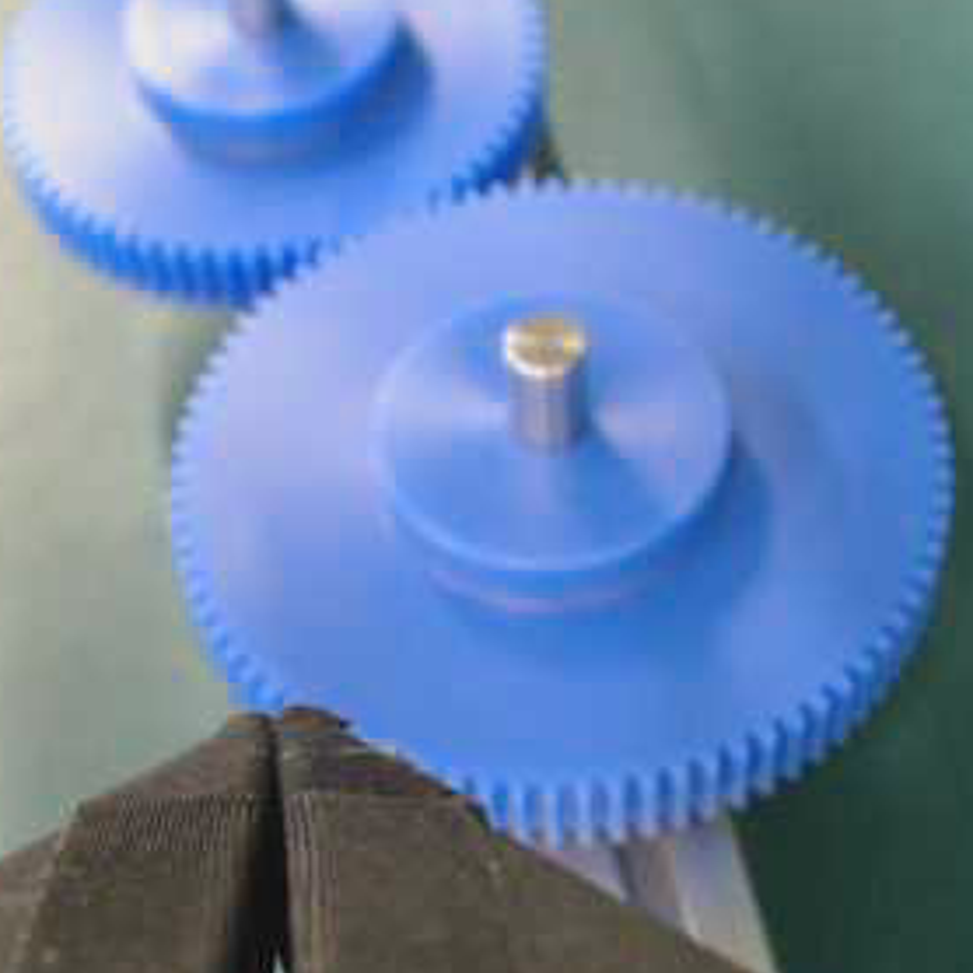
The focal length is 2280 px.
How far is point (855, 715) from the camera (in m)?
0.333
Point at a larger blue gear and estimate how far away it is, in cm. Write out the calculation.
Location: (614, 631)
Opposite edges: (234, 334), (907, 654)
Size in the image = √((907 - 234)² + (654 - 334)²) = 745 px
True size ≈ 12.0 cm
Depth = focal length · true size / size in the image = 2280 · 12.0 / 745 = 36.7 cm
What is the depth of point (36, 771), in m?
0.397
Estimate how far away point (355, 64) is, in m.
0.385
